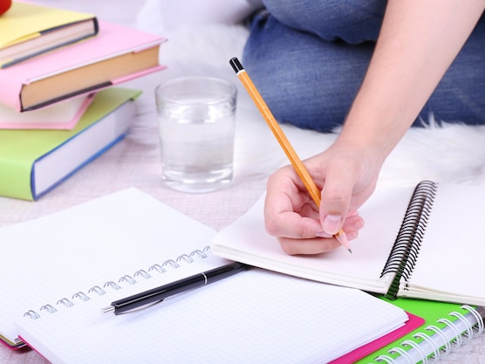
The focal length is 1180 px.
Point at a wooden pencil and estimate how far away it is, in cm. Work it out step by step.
Position in the image: (282, 140)
Edges: (231, 58), (350, 250)
Apparent size = √((350 - 231)² + (250 - 58)²) = 226 px
Physical size ≈ 16.9 cm
Distance from the camera = focal length · physical size / apparent size = 1180 · 16.9 / 226 = 88.2 cm
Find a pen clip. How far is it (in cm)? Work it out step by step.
Position in the image: (130, 311)
Edges: (102, 312), (164, 299)
Apparent size = √((164 - 102)² + (312 - 299)²) = 63 px
Physical size ≈ 4.3 cm
Distance from the camera = focal length · physical size / apparent size = 1180 · 4.3 / 63 = 80.5 cm
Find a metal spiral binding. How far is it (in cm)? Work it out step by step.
Position in the image: (122, 280)
Edges: (23, 315), (209, 249)
Apparent size = √((209 - 23)² + (315 - 249)²) = 197 px
Physical size ≈ 14.5 cm
Distance from the camera = focal length · physical size / apparent size = 1180 · 14.5 / 197 = 86.9 cm
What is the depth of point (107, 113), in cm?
115.9
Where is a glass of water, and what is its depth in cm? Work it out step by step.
Position in the image: (196, 133)
Edges: (194, 77), (198, 192)
Apparent size = √((198 - 194)² + (192 - 77)²) = 115 px
Physical size ≈ 10.4 cm
Distance from the camera = focal length · physical size / apparent size = 1180 · 10.4 / 115 = 106.7 cm
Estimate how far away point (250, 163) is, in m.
1.150
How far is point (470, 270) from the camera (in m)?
0.853
